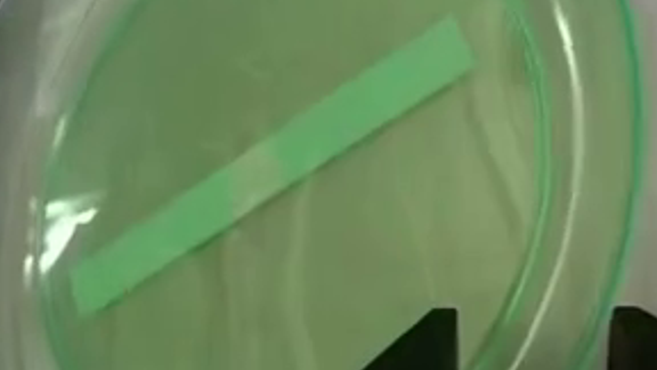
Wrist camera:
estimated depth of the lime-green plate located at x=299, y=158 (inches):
5.4
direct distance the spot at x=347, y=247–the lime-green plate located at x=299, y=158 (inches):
0.8
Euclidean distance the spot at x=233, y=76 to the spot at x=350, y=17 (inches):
1.1
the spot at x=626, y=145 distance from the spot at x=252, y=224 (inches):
2.7
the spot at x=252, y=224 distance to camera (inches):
5.6
